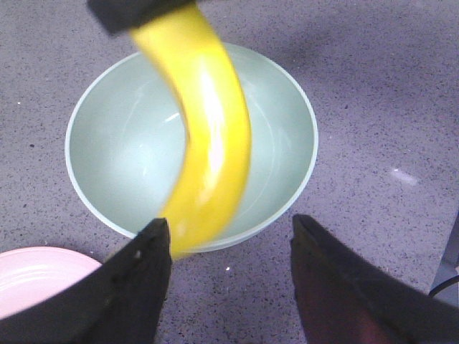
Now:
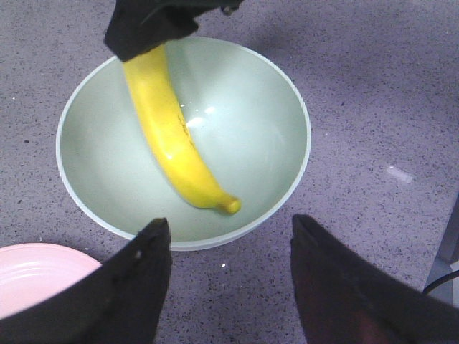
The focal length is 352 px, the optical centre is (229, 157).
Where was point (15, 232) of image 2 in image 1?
[20, 236]
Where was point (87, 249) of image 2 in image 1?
[92, 252]
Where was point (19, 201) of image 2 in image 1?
[25, 205]
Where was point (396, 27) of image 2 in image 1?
[399, 30]
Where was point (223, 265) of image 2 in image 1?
[227, 268]
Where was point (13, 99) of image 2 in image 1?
[19, 103]
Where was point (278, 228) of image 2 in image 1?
[282, 231]
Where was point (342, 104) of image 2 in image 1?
[346, 107]
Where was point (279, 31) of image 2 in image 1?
[282, 35]
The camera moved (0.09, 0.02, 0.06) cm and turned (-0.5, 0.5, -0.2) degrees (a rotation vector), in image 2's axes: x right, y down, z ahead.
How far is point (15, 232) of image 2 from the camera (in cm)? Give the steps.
Same point in image 1: (20, 236)
Lens distortion: small
With the camera's turn undone = (20, 236) rotated by (0.5, -0.5, 0.2) degrees = (16, 232)
Parallax in x = 16 - 15 = 1 px, too small to triangulate
Estimated depth ~ 32.1 cm
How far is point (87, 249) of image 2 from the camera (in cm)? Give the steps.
Same point in image 1: (92, 252)
Lens distortion: small
With the camera's turn undone = (92, 252) rotated by (0.5, -0.5, 0.2) degrees = (88, 249)
Parallax in x = 88 - 87 = 1 px, too small to triangulate
Estimated depth ~ 31.6 cm
